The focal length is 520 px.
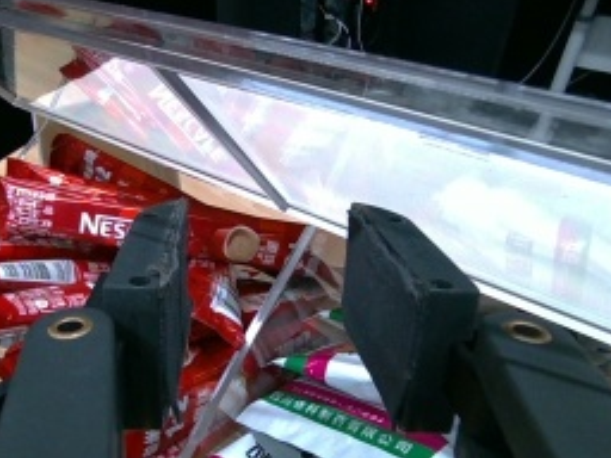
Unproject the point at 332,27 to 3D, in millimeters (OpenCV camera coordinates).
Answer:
(87, -683, 1787)

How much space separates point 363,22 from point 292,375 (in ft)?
6.076

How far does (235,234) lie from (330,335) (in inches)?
2.12

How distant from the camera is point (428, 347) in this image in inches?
2.93

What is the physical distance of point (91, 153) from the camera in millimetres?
207

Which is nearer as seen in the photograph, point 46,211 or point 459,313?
point 459,313

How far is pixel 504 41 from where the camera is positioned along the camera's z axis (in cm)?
145.5

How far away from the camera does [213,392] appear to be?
15.0 cm

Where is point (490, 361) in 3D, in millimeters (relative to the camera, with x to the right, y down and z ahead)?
(22, 16, 66)

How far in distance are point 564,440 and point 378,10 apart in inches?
77.46

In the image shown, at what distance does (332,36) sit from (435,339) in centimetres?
186.2

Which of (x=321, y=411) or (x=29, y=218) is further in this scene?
(x=29, y=218)

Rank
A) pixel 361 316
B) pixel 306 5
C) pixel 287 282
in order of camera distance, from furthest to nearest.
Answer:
pixel 306 5
pixel 287 282
pixel 361 316

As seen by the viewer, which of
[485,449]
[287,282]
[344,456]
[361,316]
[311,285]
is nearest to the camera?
[485,449]

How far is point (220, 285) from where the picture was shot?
0.165 metres

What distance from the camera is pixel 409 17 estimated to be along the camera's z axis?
5.971 ft

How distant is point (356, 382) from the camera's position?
14.9cm

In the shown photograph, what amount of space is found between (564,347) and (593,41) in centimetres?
180.1

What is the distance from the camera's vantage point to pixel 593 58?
5.319 ft

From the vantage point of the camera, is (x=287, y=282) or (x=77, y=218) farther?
(x=77, y=218)

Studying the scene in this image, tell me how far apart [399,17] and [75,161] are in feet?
6.081

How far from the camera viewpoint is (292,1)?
4.959 ft

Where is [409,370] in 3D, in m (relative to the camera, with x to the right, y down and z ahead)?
(0.014, 0.020, 0.076)
